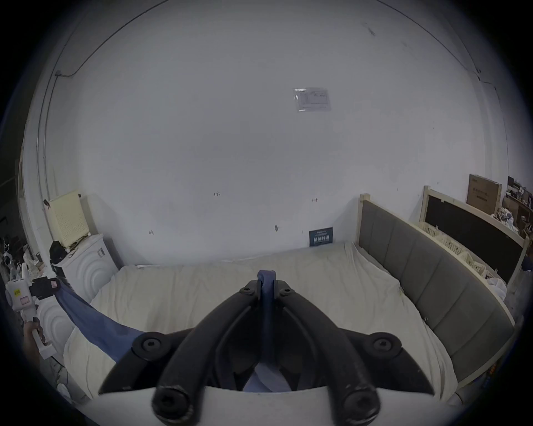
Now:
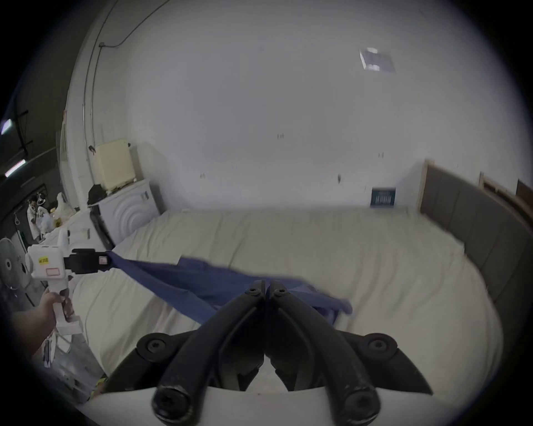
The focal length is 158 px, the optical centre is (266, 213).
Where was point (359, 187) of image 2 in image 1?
[296, 232]
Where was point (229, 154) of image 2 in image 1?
[173, 212]
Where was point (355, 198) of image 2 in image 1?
[294, 242]
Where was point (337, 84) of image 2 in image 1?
[269, 137]
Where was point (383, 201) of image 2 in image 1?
[322, 239]
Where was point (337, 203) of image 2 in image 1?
[278, 249]
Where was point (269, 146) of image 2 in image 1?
[207, 204]
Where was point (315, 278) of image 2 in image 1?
hidden
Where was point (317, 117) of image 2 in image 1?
[250, 174]
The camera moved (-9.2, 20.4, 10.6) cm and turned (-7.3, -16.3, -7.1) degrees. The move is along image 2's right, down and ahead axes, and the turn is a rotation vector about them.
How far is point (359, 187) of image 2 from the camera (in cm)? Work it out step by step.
Match in image 1: (296, 232)
Lens distortion: too large to triangulate
Estimated depth ≈ 86.8 cm
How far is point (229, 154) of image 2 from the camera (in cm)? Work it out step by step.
Match in image 1: (173, 212)
Lens distortion: too large to triangulate
Estimated depth ≈ 101.7 cm
